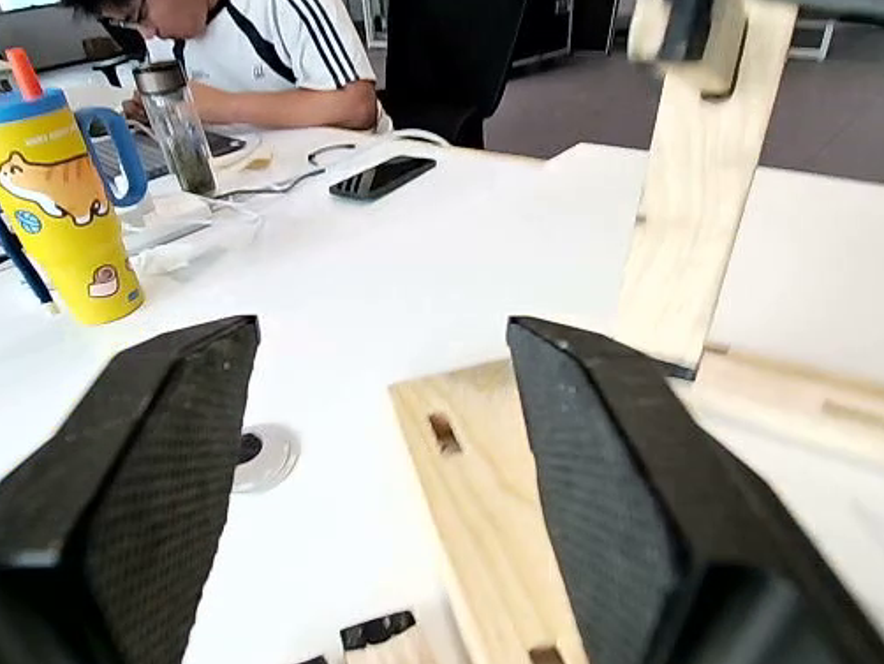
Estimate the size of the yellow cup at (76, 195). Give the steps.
Physical span ≈ 20.2 cm
Edges: (28, 100), (134, 307)
Apparent span = sqrt((134 - 28)^2 + (307 - 100)^2) = 233 px
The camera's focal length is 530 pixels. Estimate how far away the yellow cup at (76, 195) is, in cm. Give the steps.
Distance from the camera = focal length * physical span / apparent span = 530 * 20.2 / 233 = 45.9 cm
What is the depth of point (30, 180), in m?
0.439
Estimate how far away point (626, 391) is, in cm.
6.7
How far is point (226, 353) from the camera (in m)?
0.085
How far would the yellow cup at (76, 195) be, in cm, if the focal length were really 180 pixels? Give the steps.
Distance from the camera = focal length * physical span / apparent span = 180 * 20.2 / 233 = 15.6 cm
